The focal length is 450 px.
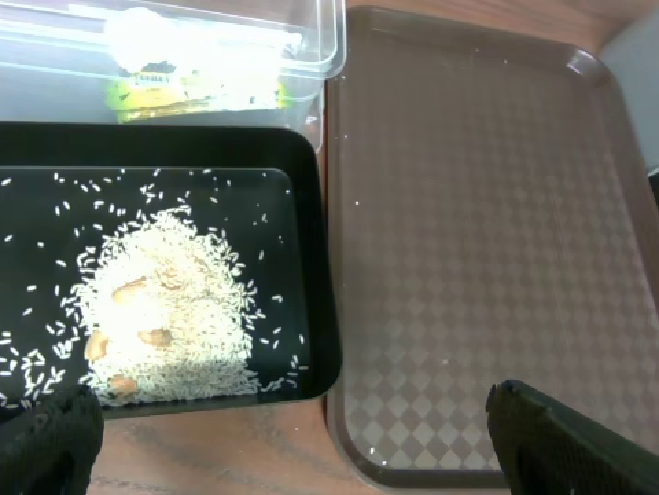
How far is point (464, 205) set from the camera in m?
0.38

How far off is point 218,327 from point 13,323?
12.7 centimetres

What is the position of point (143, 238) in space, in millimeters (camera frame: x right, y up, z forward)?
(-129, 6, 299)

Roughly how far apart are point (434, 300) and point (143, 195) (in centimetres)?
22.8

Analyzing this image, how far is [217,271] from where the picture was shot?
0.30 meters

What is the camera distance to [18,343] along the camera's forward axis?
256 mm

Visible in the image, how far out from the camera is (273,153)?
333 millimetres

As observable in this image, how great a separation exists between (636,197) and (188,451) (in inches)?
17.12

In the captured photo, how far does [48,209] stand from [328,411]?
0.766 feet

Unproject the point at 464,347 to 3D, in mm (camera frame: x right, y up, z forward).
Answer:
(98, -73, 336)

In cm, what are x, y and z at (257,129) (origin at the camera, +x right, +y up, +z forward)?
(-5.2, 8.3, 31.4)

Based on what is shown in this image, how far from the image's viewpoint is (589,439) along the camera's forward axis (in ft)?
0.23

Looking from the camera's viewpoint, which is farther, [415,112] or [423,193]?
[415,112]

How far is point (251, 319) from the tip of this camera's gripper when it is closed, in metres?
0.21

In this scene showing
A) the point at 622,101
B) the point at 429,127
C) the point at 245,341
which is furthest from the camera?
the point at 622,101

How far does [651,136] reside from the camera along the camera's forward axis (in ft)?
1.44

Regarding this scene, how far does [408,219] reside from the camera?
1.193 feet

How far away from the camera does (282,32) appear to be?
1.280 ft

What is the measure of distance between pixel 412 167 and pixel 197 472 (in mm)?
280

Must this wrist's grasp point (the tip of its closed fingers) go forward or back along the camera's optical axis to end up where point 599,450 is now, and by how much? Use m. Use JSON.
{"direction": "back", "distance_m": 0.028}

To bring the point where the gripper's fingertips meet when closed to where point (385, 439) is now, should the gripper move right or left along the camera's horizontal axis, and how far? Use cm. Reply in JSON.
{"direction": "right", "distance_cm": 4.5}

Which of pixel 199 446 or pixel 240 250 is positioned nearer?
pixel 199 446

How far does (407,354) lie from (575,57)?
0.37 m

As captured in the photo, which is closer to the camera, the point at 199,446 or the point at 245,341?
the point at 199,446

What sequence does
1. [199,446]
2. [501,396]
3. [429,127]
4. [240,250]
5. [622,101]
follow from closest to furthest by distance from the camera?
[501,396] < [199,446] < [240,250] < [429,127] < [622,101]

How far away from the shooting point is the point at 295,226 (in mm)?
334

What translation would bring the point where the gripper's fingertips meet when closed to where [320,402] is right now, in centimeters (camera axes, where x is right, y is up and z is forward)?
(0.3, -6.8, 19.9)
